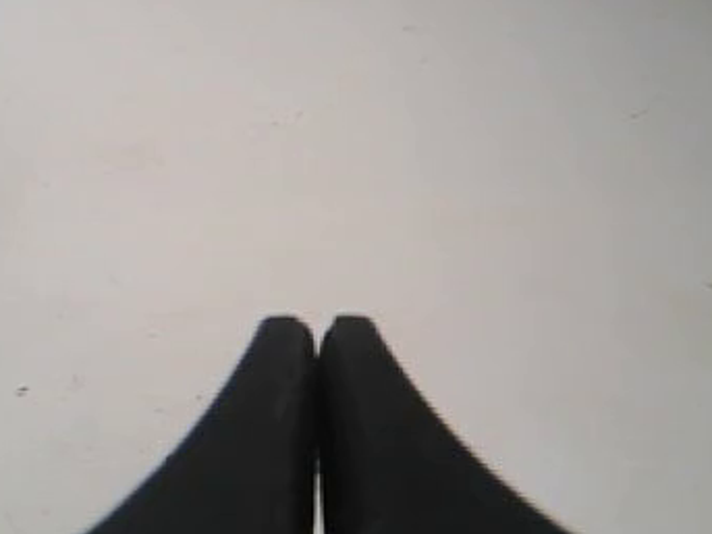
The distance between the lens and pixel column 636, row 221 is 434 millimetres.
The distance between the lens and pixel column 279, row 17 is 591 millimetres.
The distance between the lens and pixel column 407, row 152 is 478 millimetres.
The distance between the lens and pixel column 432, row 104 is 510 millimetres.
The distance between the lens and pixel column 131, row 530 is 73 millimetres.
The distance between the lens and pixel column 596, row 283 is 405 millimetres.
